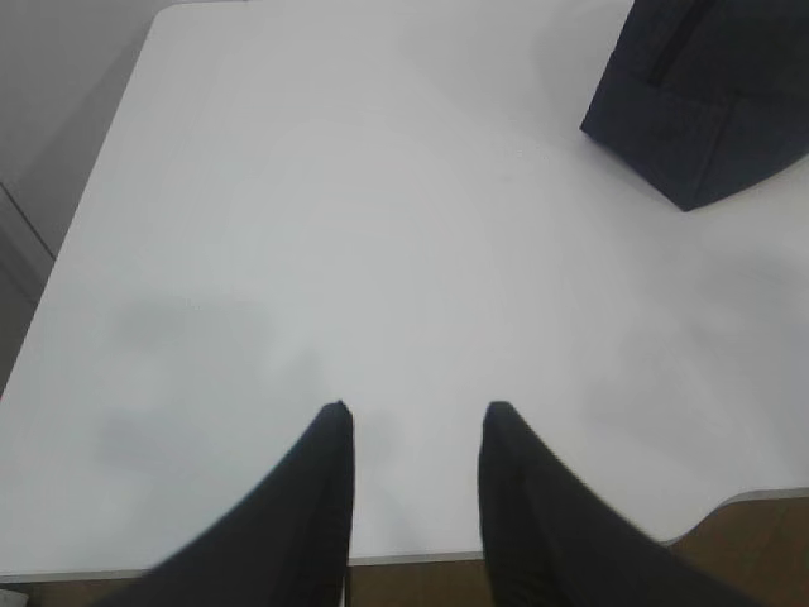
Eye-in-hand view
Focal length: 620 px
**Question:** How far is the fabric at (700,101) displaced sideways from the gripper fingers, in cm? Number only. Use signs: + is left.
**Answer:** -19.8

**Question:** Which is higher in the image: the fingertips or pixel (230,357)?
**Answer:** pixel (230,357)

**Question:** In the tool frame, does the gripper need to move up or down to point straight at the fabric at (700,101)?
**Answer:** up

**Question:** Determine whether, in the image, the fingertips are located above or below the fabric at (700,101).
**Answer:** below

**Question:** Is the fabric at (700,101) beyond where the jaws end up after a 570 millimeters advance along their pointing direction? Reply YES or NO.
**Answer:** NO

